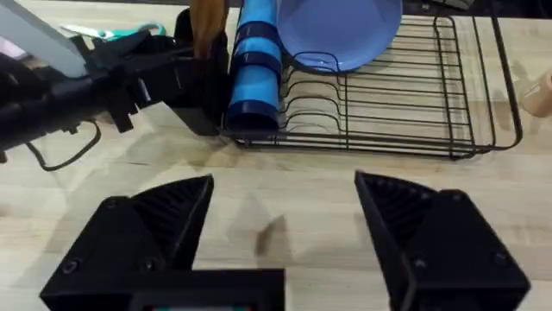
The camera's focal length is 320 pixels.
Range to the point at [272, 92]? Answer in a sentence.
Relative to the camera, the point at [272, 92] sits at a depth of 17.1 in.
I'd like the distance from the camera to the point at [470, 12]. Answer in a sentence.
As far as I can tell, the point at [470, 12] is 24.9 in from the camera.
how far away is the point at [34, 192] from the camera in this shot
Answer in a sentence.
From the lens, the point at [34, 192] is about 18.6 in away.
